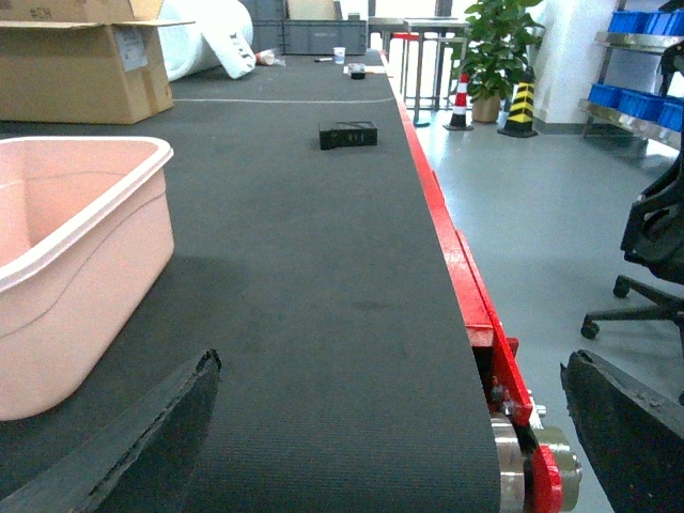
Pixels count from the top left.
| distance from fingertips to the box at (76,310) | 33.1 centimetres |
